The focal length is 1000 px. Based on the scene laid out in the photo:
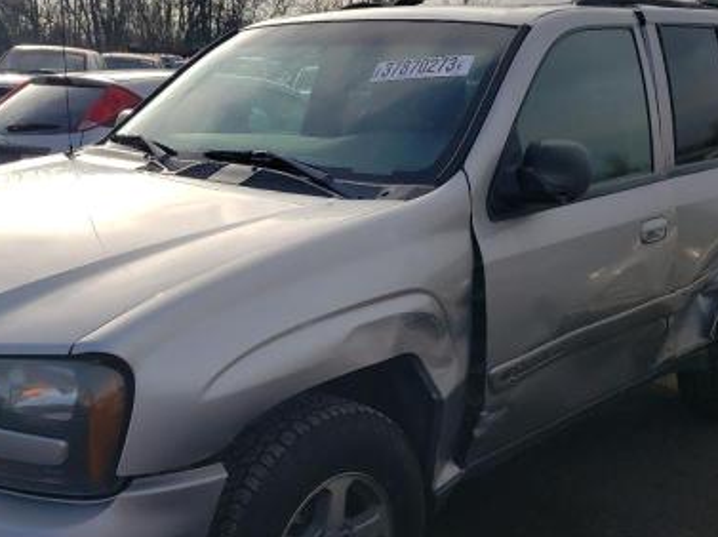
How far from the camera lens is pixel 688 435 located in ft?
16.0

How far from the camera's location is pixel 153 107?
158 inches

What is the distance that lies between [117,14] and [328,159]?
4347 centimetres

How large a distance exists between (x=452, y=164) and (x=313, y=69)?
0.85 m

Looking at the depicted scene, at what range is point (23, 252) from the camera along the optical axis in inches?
97.8

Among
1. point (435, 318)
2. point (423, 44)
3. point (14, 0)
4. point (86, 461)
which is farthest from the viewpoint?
point (14, 0)

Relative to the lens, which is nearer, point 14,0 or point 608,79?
point 608,79

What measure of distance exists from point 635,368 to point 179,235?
2.05 m

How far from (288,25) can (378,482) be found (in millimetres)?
2064

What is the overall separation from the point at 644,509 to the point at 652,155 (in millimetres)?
1385

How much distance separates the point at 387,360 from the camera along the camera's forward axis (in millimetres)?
2701

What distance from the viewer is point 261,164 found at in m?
3.16

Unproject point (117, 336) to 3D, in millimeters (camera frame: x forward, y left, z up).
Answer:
(2093, 516, -144)

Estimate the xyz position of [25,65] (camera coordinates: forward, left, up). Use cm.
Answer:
(1773, 601, 366)

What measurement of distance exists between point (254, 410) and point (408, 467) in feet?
2.01

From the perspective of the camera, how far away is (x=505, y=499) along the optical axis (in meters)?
4.00

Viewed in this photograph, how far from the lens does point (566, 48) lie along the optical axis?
3494 mm

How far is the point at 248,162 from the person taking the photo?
3.20 m

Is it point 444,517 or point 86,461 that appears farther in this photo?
point 444,517

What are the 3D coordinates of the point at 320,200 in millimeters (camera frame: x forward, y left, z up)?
(2855, 110, 192)

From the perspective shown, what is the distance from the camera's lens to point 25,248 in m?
2.51

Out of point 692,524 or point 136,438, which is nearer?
point 136,438

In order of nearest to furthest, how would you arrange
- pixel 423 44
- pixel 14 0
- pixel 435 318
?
pixel 435 318
pixel 423 44
pixel 14 0
